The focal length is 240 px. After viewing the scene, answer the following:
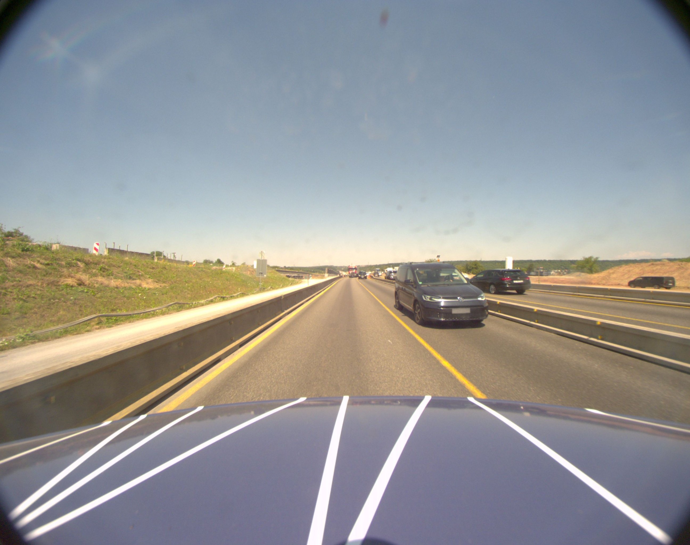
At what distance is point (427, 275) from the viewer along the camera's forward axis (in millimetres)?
9213

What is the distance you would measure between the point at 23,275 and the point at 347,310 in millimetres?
15125

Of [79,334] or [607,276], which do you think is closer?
[79,334]

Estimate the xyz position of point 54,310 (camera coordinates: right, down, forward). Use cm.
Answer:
(-1213, 144, 1005)

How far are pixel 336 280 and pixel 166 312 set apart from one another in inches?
1282

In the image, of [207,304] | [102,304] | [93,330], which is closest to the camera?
[93,330]

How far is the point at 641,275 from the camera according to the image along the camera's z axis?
46.3 m

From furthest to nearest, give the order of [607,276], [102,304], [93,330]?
[607,276]
[102,304]
[93,330]

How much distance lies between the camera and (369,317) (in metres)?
8.90

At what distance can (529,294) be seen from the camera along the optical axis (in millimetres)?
13435

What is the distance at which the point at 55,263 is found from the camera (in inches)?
520

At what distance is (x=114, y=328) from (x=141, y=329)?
142cm

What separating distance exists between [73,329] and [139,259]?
605 inches

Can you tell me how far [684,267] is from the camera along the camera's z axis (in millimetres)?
41786

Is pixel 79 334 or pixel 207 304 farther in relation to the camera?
pixel 207 304

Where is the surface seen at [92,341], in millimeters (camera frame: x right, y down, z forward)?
(-7089, 1843, 6773)

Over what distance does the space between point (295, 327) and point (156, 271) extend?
1898 centimetres

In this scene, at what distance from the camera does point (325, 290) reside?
888 inches

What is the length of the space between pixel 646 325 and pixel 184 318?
15.2 meters

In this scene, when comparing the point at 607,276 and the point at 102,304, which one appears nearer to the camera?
the point at 102,304

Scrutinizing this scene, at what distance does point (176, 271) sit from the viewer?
74.4 feet

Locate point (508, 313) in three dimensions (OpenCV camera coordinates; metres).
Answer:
(4.72, 1.13, 7.06)

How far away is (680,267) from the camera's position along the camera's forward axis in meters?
42.4
